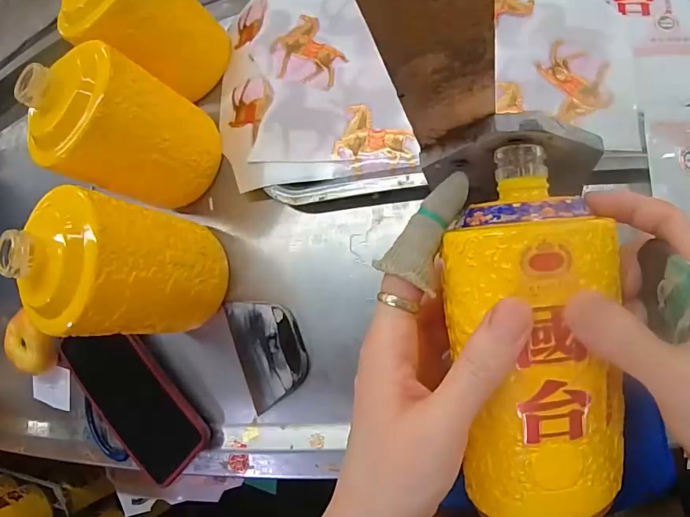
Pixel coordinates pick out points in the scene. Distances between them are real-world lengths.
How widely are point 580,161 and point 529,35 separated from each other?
0.113 m

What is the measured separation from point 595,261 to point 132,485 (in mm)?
781

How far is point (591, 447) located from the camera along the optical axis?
18.3 centimetres

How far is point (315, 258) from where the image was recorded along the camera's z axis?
14.42 inches

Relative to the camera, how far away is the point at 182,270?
1.053 feet

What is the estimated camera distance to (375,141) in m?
0.357

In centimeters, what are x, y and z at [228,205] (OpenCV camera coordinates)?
(-9.8, -4.5, 39.2)

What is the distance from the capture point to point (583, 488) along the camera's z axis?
0.605 ft

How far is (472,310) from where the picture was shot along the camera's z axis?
0.652ft

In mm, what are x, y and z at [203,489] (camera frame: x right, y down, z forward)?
(-237, 342, 668)

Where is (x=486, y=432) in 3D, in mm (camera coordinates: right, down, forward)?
(63, 80, 205)

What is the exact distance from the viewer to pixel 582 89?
1.023 ft

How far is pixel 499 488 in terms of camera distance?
0.202 m

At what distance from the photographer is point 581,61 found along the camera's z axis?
12.29 inches
